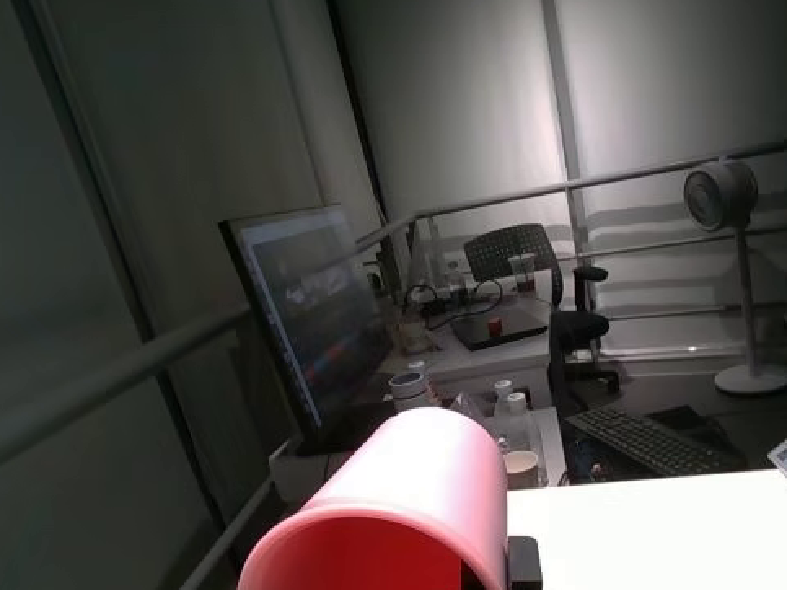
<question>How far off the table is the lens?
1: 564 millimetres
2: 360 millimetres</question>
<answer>2: 360 millimetres</answer>
